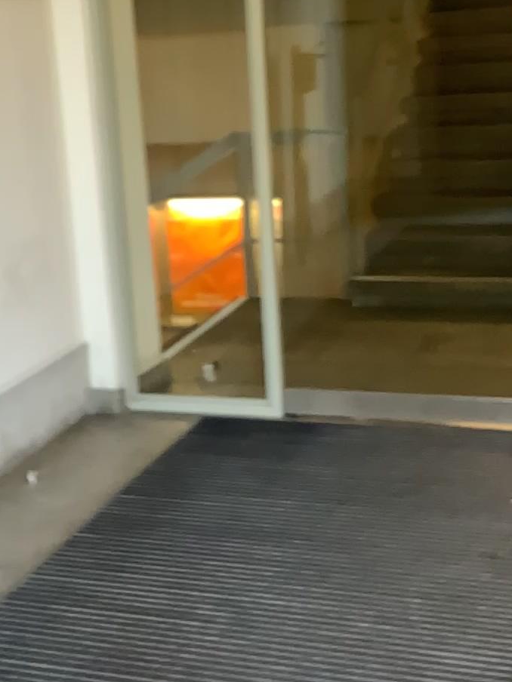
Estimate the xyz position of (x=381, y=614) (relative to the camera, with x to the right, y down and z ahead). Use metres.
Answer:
(0.32, 0.71, 3.17)

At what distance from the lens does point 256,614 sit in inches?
126

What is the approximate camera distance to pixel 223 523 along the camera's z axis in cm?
378

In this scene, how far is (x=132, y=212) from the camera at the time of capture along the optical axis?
4914 mm

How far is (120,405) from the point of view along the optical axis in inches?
194

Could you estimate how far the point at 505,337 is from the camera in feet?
15.6

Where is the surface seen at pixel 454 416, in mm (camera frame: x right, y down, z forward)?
(741, 281, 4566)

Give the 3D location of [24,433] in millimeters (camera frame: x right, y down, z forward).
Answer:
(-856, 342, 4474)

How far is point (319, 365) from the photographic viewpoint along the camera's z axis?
195 inches

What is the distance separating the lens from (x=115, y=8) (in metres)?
4.65

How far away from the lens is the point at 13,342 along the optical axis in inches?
174

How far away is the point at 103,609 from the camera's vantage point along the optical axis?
3.26 m
